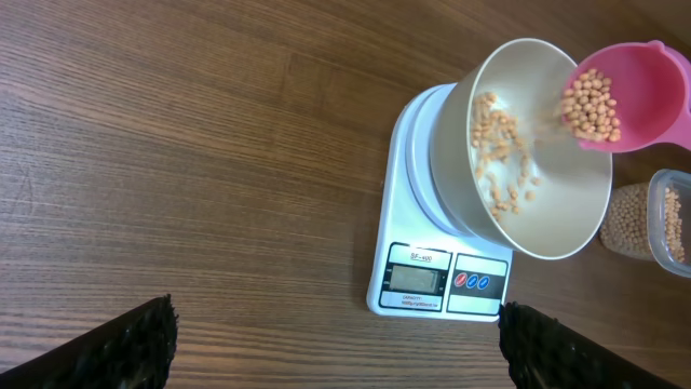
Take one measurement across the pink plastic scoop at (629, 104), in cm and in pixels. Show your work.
Real size ≈ 7.0 cm
Endpoints: (627, 43), (631, 150)
Size in pixels = √((631 − 627)² + (150 − 43)²) = 107 px
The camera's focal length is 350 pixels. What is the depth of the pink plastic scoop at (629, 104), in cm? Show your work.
Depth = focal length × real size ÷ size in pixels = 350 × 7.0 ÷ 107 = 22.9 cm
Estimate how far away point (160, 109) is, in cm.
24.4
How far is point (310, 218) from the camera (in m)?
0.28
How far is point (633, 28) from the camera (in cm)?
53.2
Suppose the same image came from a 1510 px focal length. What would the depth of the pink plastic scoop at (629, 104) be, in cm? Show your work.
Depth = focal length × real size ÷ size in pixels = 1510 × 7.0 ÷ 107 = 98.8 cm
